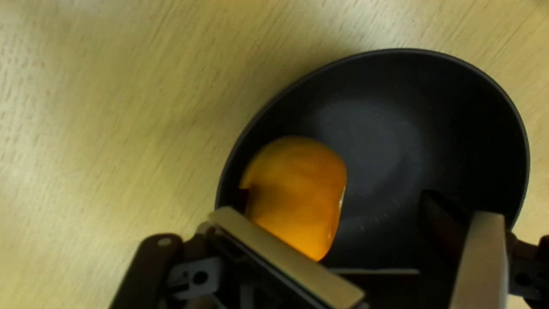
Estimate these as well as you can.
1. Estimate the camera's range to the surface at (485,255). Use cm. Tell me briefly.
The surface at (485,255) is at a depth of 9.4 centimeters.
2. How far does the surface at (328,178) lie from the point of view of this shot? Use cm. Tell me briefly.
The distance between the lens and the surface at (328,178) is 16.3 centimeters.
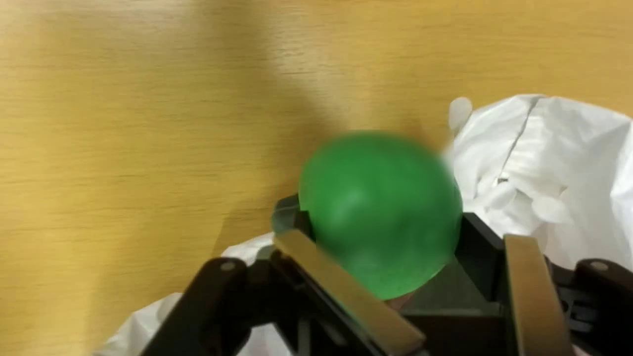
3. Estimate the camera's range to the surface at (288,29). Use cm. Tell me briefly.
The surface at (288,29) is at a depth of 29.0 centimeters.
4. How far does the surface at (395,326) lie from the point of view of this shot? Use cm. Tell me briefly.
The distance between the lens and the surface at (395,326) is 7.8 centimeters.
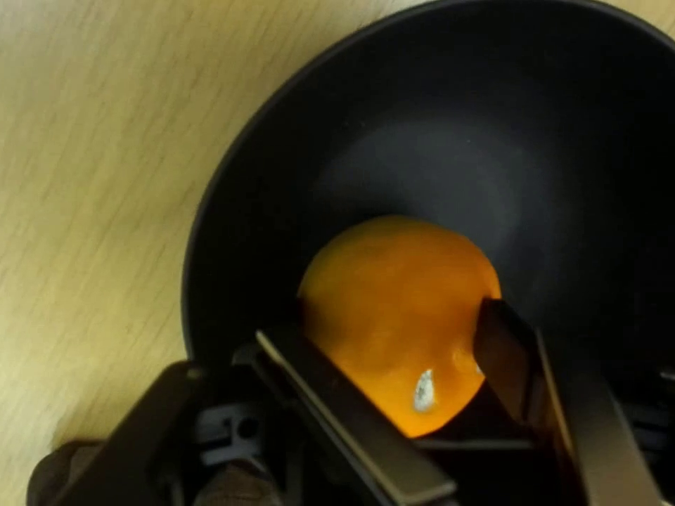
5. Estimate the camera's range to the surface at (277,148). Use cm. Tell me briefly.
The surface at (277,148) is at a depth of 15.6 centimeters.
6. How far does the surface at (633,62) lie from the point of view of this shot? Use cm. Tell me briefly.
The distance between the lens and the surface at (633,62) is 14.9 centimeters.
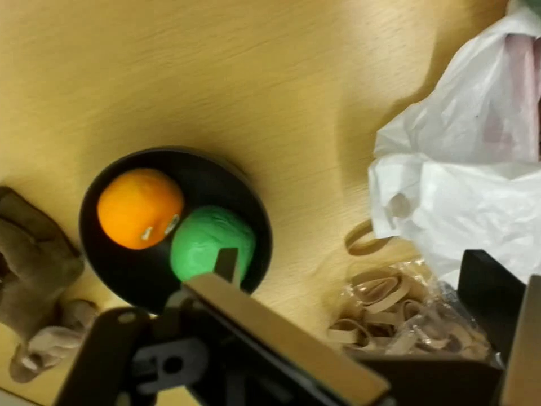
7. Estimate the camera's range to the surface at (203,371). Use cm. Tell me briefly.
The surface at (203,371) is at a depth of 11.4 centimeters.
8. How far does the surface at (457,145) lie from the point of view of this shot? Use cm. Tell me briefly.
The distance between the lens and the surface at (457,145) is 39.1 centimeters.
